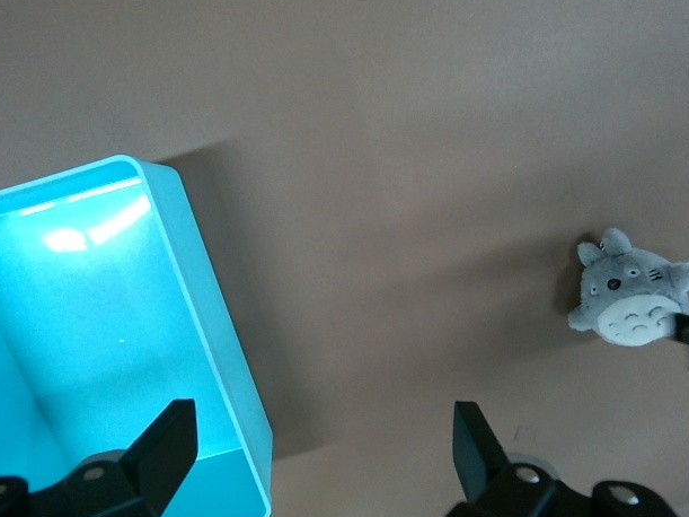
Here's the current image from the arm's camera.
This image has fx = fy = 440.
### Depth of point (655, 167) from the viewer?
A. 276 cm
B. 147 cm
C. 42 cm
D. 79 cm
C

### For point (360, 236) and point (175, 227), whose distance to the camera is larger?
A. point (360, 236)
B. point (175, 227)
A

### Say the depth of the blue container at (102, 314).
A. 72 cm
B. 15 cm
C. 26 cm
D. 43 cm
D

